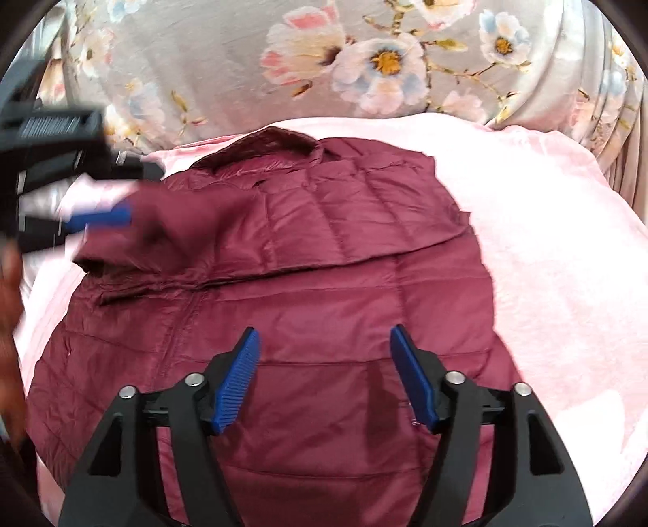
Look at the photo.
(1) Estimate the camera's range to point <220, 146>. Use millimetres. No need to be exact. Leave out the unit.
Solution: 513
(2) What is the Euclidean distance between point <319, 134> and point <493, 347>? Use millimetres. No need to be exact. Leave out the unit.
Solution: 446
(3) Work out how far point <416, 76> is from the camera's viewpoint. Use millimetres. No need to be exact. Leave out the unit.
Solution: 409
(4) Estimate how far from the lens point <493, 347> is. Use millimetres. No need to be exact. Leave out the unit.
Solution: 123
(5) From the camera, how far is point <271, 184>? Use millimetres. No need to be exact. Leave out the unit.
Solution: 301
(6) Work out which of point <319, 134> and point <309, 250> is closer to the camera.
Solution: point <309, 250>
(7) For this image, determine the depth of point <388, 126>. Use millimetres. No need to be exact. Leave out the unit.
Solution: 462
(8) What is the true 3D distance from point <388, 126> to point <309, 250>? Use millimetres. No need to be exact. Leave out the unit.
Solution: 402
